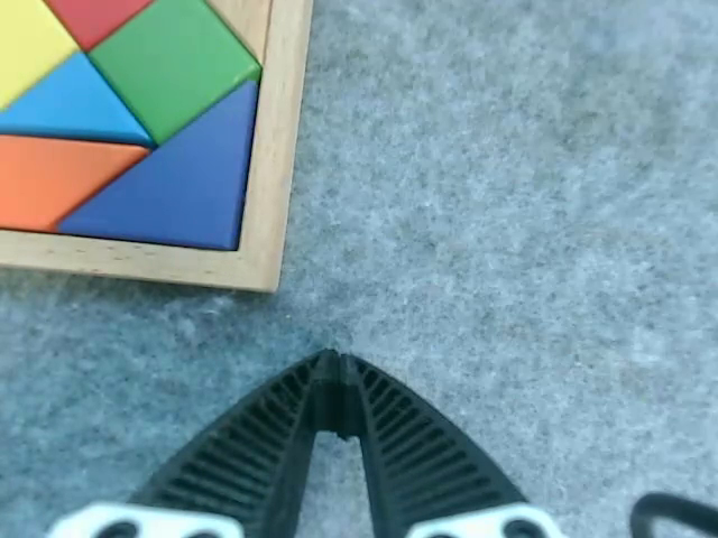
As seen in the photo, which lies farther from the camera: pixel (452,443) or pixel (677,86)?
Pixel (677,86), by depth.
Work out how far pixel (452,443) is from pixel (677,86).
Straight line: 121 millimeters.
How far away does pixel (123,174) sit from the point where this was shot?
About 136 millimeters.
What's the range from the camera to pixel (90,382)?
It's 137 millimeters away.
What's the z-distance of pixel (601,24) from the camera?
Depth: 146 millimeters.
